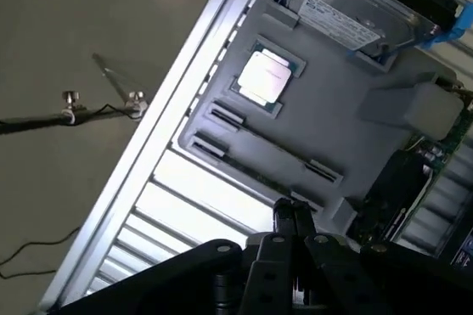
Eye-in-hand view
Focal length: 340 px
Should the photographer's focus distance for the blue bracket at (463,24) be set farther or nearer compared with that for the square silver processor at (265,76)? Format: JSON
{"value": "nearer"}
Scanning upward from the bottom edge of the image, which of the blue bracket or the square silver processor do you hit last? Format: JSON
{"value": "the blue bracket"}
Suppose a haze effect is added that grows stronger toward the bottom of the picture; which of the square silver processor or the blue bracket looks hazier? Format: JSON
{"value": "the square silver processor"}
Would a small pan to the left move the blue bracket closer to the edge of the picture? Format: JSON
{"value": "yes"}
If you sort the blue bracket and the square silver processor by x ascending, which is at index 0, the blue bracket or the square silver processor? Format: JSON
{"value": "the square silver processor"}
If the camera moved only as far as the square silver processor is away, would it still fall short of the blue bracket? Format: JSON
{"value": "no"}
